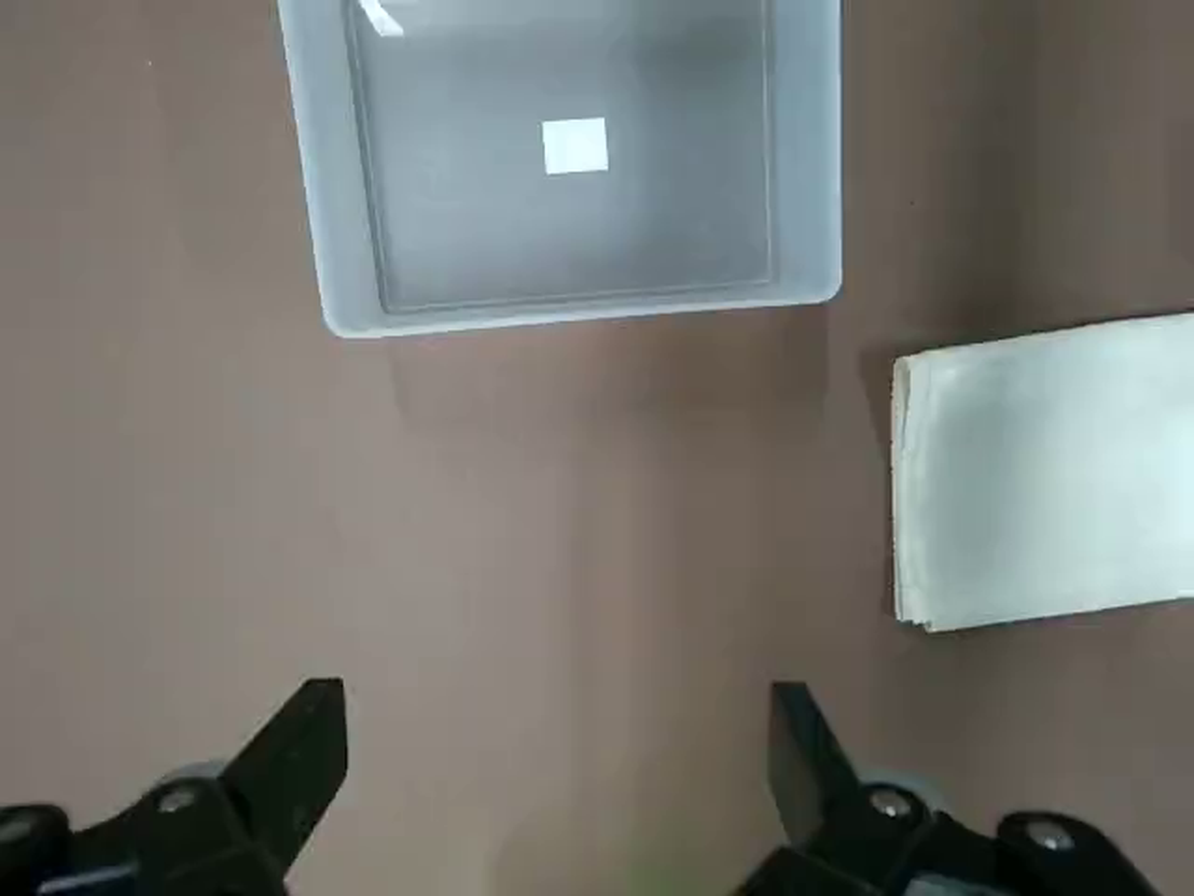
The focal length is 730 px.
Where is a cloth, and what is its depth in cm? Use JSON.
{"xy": [1041, 448], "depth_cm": 57.3}
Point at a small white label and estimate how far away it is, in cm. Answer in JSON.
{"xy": [573, 144], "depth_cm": 52.5}
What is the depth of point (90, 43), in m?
0.492
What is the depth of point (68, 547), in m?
0.564
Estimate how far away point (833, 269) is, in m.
0.453
